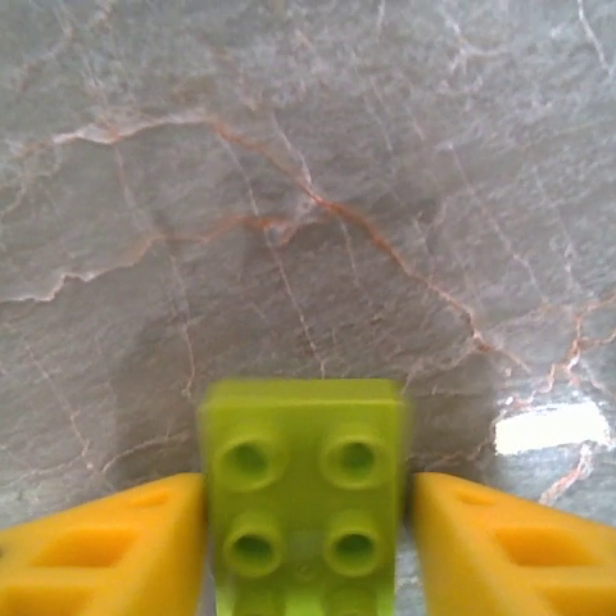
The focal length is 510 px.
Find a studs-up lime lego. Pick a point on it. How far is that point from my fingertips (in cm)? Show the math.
Where the fingertips would meet: pixel (310, 496), depth: about 9.4 cm
Studs-up lime lego: pixel (303, 456), depth: about 7.9 cm
Ahead = object depth - fingertip depth = 7.9 - 9.4 = -1.5 cm
Right of the fingertips: about -0.1 cm
Down from the fingertips: about -1.2 cm
Distance = sqrt(ahead^2 + right^2 + down^2) = sqrt((-1.5)^2 + (-0.1)^2 + (-1.2)^2) = 1.9 cm
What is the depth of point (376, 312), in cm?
8.4
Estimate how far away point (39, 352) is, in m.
0.087
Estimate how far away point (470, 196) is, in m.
0.080
